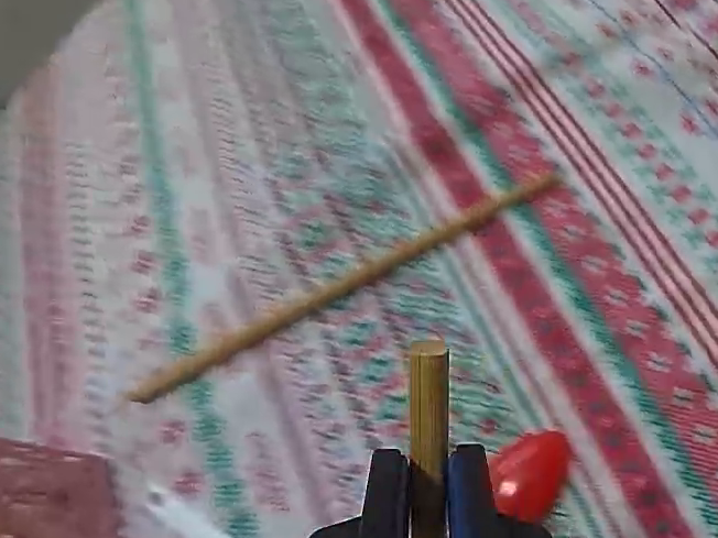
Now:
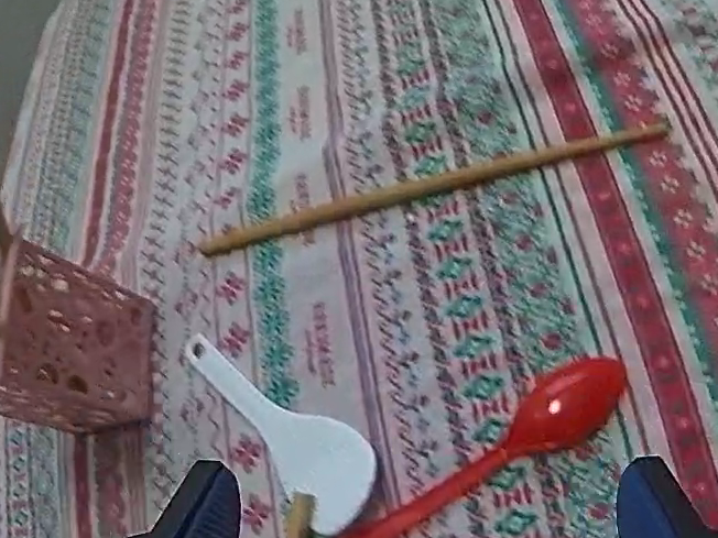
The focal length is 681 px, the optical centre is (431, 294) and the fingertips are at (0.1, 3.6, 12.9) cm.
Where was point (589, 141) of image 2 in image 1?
[482, 206]
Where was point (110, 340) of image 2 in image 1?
[72, 505]
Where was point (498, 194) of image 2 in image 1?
[403, 283]
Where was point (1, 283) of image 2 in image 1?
out of view
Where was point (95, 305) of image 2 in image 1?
[47, 474]
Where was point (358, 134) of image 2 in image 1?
[257, 250]
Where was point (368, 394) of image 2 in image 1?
[321, 513]
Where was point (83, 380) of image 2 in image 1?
out of view
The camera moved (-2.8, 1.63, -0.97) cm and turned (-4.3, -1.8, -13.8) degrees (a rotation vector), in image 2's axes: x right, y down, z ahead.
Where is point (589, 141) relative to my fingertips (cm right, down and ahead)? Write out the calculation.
Match in image 1: (482, 206)
Lens distortion: too large to triangulate
Depth: about 27.5 cm
Right of the camera: about 6.6 cm
Down from the camera: about -6.4 cm
Offset = (right, down, depth) - fingertips = (6.6, -6.4, 27.5) - (0.1, 3.6, 12.9) = (6.5, -10.0, 14.6) cm
Would closing now pinch that exact spot? no
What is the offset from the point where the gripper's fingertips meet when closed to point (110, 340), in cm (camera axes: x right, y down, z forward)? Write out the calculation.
Match in image 1: (72, 505)
Lens distortion: too large to triangulate
Depth: about 32.3 cm
Right of the camera: about -16.6 cm
Down from the camera: about 2.4 cm
Offset = (right, down, depth) - fingertips = (-16.6, 2.4, 32.3) - (0.1, 3.6, 12.9) = (-16.7, -1.2, 19.4) cm
Would closing now pinch that exact spot? no
